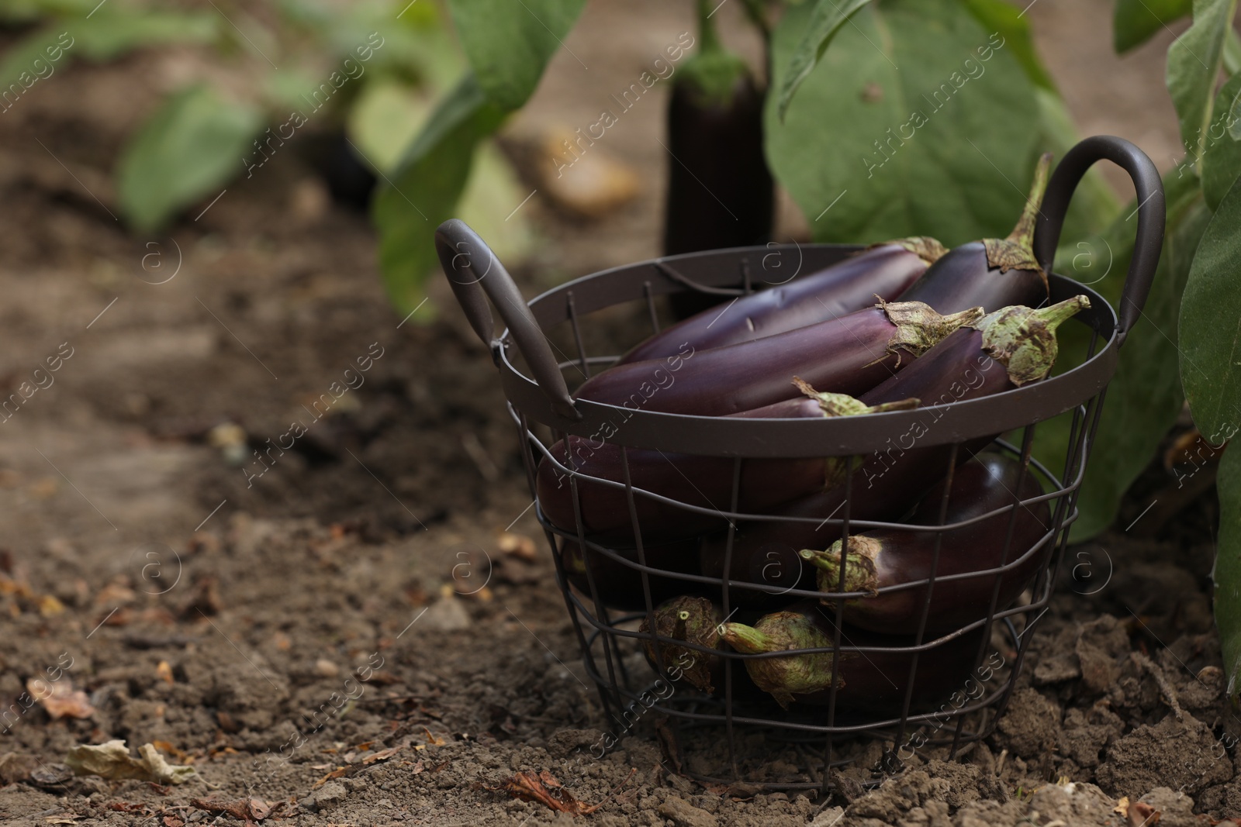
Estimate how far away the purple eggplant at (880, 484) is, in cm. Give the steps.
Edges: (760, 585), (1076, 295)
True span ≈ 19.1 cm
Span in pixels = √((1076 - 760)² + (585 - 295)²) = 429 px
Focal length ≈ 4510 px
Distance from the camera = focal length × true span / span in pixels = 4510 × 19.1 / 429 = 200.8 cm
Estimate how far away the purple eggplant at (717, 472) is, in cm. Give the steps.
Edges: (537, 498), (920, 400)
True span ≈ 17.6 cm
Span in pixels = √((920 - 537)² + (498 - 400)²) = 395 px
Distance from the camera = focal length × true span / span in pixels = 4510 × 17.6 / 395 = 201.0 cm
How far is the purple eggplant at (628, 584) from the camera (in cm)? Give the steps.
Edges: (564, 571), (698, 572)
True span ≈ 6.1 cm
Span in pixels = √((698 - 564)² + (572 - 571)²) = 134 px
Distance from the camera = focal length × true span / span in pixels = 4510 × 6.1 / 134 = 205.3 cm
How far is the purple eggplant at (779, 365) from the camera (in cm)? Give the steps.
Edges: (592, 401), (982, 309)
True span ≈ 18.0 cm
Span in pixels = √((982 - 592)² + (401 - 309)²) = 401 px
Distance from the camera = focal length × true span / span in pixels = 4510 × 18.0 / 401 = 202.4 cm
